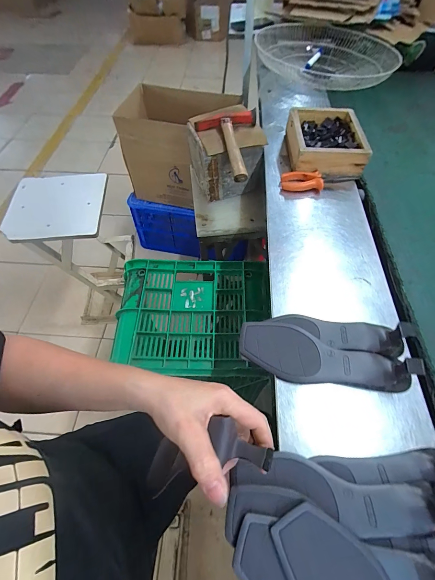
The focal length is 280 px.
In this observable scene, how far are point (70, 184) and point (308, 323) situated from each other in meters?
1.002

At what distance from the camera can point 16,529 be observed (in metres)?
0.176

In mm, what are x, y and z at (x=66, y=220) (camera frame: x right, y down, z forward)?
(-493, -227, 910)

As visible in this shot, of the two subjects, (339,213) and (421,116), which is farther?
(421,116)

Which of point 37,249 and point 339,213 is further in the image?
point 37,249

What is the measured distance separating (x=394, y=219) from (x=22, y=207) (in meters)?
1.104

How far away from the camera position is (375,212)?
0.602m

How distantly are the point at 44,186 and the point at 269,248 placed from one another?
3.039ft

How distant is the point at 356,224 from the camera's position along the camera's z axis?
54.8cm

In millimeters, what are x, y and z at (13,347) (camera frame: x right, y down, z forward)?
(-229, 65, 313)

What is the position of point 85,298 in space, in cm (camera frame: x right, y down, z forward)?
(-67.7, 4.6, 143.7)

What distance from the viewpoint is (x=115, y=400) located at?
287 mm

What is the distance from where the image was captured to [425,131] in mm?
822

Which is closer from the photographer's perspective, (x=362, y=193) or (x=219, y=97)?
(x=362, y=193)

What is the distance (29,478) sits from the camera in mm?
198

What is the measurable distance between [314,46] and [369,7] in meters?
0.201

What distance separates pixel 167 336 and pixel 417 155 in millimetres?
796

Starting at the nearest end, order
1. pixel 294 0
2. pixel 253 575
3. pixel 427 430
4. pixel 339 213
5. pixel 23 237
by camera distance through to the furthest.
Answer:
pixel 253 575
pixel 427 430
pixel 339 213
pixel 23 237
pixel 294 0

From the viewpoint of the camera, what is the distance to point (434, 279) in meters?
0.506

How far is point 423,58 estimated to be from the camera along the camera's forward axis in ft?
3.721

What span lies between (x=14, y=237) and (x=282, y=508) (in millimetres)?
960

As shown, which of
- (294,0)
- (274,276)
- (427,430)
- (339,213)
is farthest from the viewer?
(294,0)

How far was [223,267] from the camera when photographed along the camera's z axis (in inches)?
30.37
